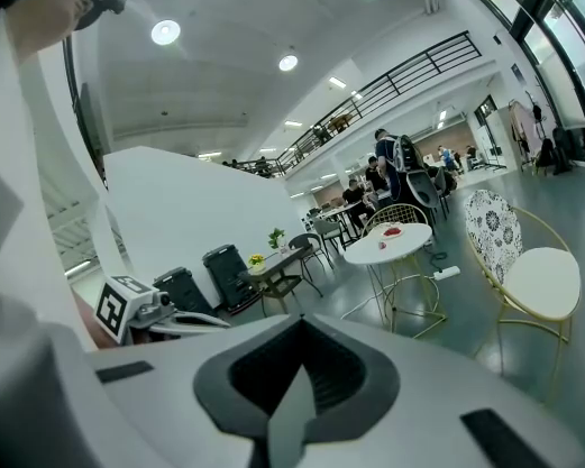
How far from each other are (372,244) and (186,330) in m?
0.941

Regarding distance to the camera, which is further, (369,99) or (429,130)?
(429,130)

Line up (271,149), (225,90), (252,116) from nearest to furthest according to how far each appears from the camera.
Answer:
(225,90) < (252,116) < (271,149)

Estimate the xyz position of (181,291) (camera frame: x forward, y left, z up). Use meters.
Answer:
(2.078, 1.544, -0.780)

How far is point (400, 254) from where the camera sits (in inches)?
24.81

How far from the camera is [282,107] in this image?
5.627m

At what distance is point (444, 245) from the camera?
5.077 ft

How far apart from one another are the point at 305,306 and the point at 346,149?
502.4 cm

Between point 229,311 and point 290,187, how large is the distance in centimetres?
566.6

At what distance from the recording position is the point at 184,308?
6.658 ft

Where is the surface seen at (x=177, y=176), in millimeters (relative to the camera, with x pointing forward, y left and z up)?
(2968, 2279, 1127)

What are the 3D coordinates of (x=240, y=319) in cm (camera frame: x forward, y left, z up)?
(227.7, 76.3, -123.3)

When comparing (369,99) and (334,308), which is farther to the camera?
(369,99)

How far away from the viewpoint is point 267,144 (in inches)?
295.06

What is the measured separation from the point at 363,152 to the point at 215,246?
5691 mm

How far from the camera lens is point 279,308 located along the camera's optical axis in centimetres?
215.8

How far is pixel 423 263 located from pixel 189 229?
3.575 m

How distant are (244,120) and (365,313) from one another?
806.7 centimetres

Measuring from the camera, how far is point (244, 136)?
23.713 ft

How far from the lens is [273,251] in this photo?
3951 mm

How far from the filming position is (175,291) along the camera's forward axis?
2.028 metres

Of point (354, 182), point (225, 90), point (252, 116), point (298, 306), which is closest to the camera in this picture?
point (298, 306)

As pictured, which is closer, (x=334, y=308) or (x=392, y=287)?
(x=392, y=287)
